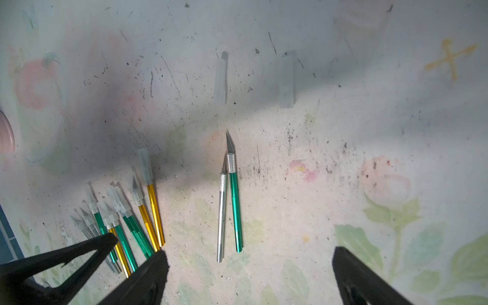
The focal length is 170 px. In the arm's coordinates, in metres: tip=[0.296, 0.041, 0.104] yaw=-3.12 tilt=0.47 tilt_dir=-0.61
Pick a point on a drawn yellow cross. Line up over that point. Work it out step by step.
Drawn yellow cross: pixel (446, 42)
Where the gripper would land: (281, 191)
Error right in the picture ≈ 0.110 m
Error up in the picture ≈ 0.120 m
Picture right, in the arm's axes = (cos(yaw), sin(yaw)) = (cos(-3.12), sin(-3.12)) = (-1.000, -0.022)
Picture up, in the arm's axes = (-sin(yaw), cos(yaw)) = (0.022, -1.000)
Move = error right × picture right + error up × picture up = 0.110 × (-1.000, -0.022) + 0.120 × (0.022, -1.000) = (-0.107, -0.122) m
New position = tip + move = (0.296, 0.041) + (-0.107, -0.122) = (0.189, -0.081) m
Length of the move = √((-0.107)² + (-0.122)²) = 0.162 m
Lined up before the move (within 0.02 m)? 0.162 ≥ 0.02, so no
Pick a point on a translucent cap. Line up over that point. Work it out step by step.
Translucent cap: pixel (143, 151)
Where the gripper would land: (281, 191)
Error right in the picture ≈ -0.189 m
Error up in the picture ≈ 0.029 m
Picture right, in the arm's axes = (cos(yaw), sin(yaw)) = (cos(-3.12), sin(-3.12)) = (-1.000, -0.022)
Picture up, in the arm's axes = (-sin(yaw), cos(yaw)) = (0.022, -1.000)
Move = error right × picture right + error up × picture up = -0.189 × (-1.000, -0.022) + 0.029 × (0.022, -1.000) = (0.190, -0.025) m
New position = tip + move = (0.296, 0.041) + (0.190, -0.025) = (0.486, 0.016) m
Length of the move = √(0.190² + (-0.025)²) = 0.192 m
Lined up before the move (within 0.02 m)? 0.192 ≥ 0.02, so no
